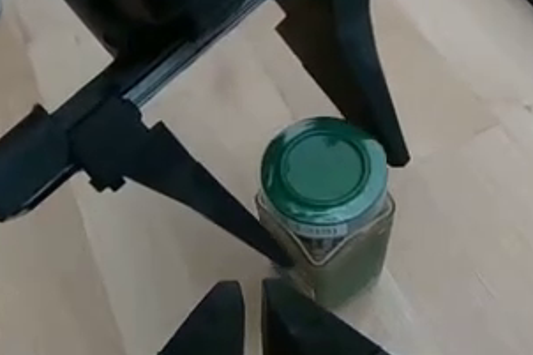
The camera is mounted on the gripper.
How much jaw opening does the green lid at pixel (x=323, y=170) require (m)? It measures about 0.043 metres.
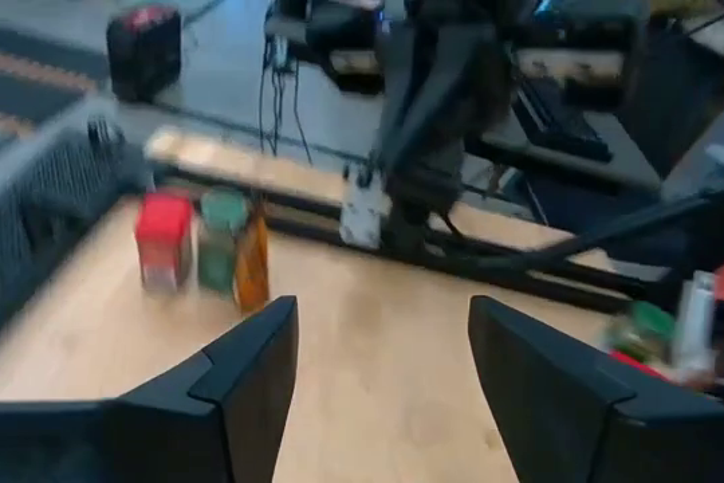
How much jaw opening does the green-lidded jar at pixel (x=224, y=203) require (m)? It measures about 0.038 metres.
